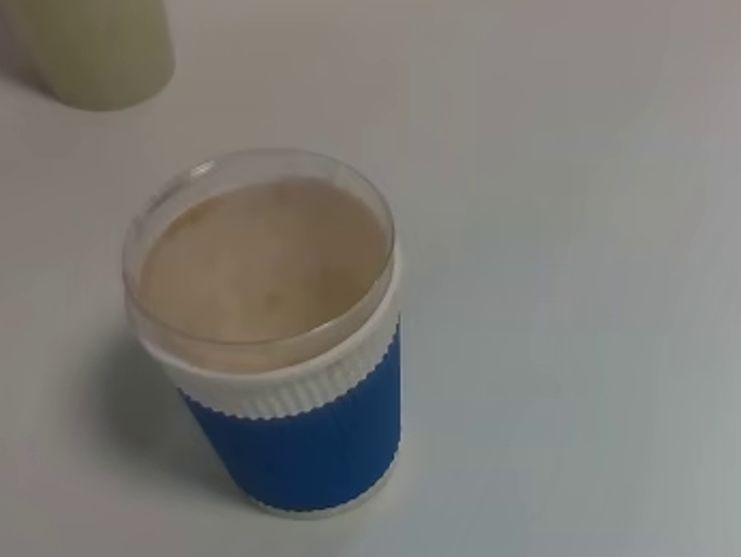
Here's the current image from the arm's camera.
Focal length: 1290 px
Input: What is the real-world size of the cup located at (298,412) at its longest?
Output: 10.7 centimetres
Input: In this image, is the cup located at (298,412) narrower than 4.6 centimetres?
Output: No
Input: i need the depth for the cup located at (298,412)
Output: 34.4 centimetres
